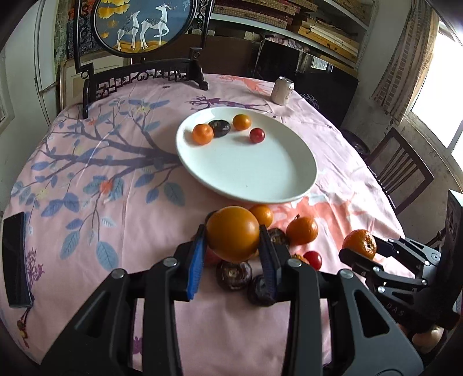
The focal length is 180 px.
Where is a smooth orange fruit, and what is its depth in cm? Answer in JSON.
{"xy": [233, 233], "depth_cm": 10.1}
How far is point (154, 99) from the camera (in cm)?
40.7
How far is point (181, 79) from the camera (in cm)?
50.7
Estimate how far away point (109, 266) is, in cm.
15.6
